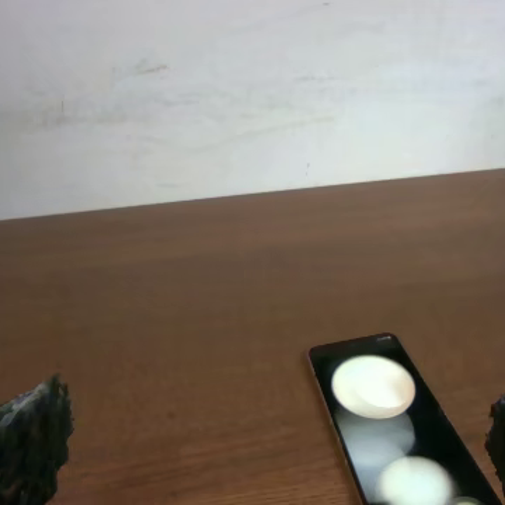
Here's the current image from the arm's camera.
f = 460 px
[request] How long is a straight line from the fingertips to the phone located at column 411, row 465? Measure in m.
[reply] about 0.199 m
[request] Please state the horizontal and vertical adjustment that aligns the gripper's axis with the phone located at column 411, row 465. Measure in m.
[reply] right: 0.070 m / down: 0.151 m
